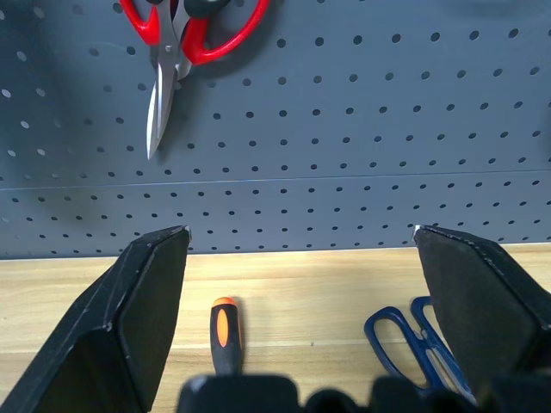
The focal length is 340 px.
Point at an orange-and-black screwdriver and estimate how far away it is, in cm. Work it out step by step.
Pixel: (226, 344)
Opposite edges: (210, 336), (240, 336)
Apparent size = 240 - 210 = 30 px
Actual size ~ 2.3 cm
Distance from the camera = focal length * actual size / apparent size = 340 * 2.3 / 30 = 26.1 cm
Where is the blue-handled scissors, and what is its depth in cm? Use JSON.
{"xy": [427, 342], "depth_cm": 26.4}
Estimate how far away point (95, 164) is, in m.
0.273
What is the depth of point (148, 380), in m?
0.072
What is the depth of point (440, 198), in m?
0.298
